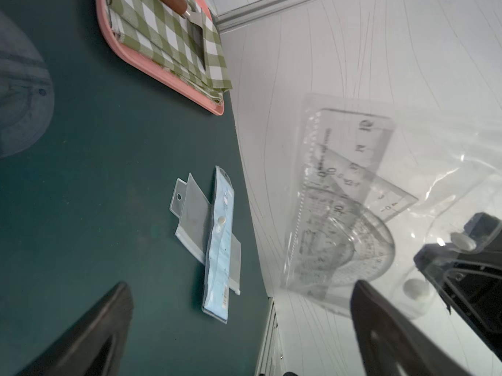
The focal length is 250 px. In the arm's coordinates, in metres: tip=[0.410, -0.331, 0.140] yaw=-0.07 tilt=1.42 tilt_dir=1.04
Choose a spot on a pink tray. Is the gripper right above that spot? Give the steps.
Pink tray: at (130, 56)
Where the gripper would land: (7, 309)
Offset right in the image ≈ -0.001 m
Offset up in the image ≈ 0.201 m
Image right, in the arm's axes = (cos(yaw), sin(yaw)) = (cos(-0.07), sin(-0.07)) = (0.998, -0.070)
Image up, in the arm's axes = (-sin(yaw), cos(yaw)) = (0.070, 0.998)
Move = offset right × image right + offset up × image up = -0.001 × (0.998, -0.070) + 0.201 × (0.070, 0.998) = (0.013, 0.201) m
Goal = tip + move = (0.410, -0.331) + (0.013, 0.201) = (0.423, -0.130) m
Distance to move = √(0.013² + 0.201²) = 0.201 m
Lined up (within 0.02 m)? 0.201 ≥ 0.02, so no
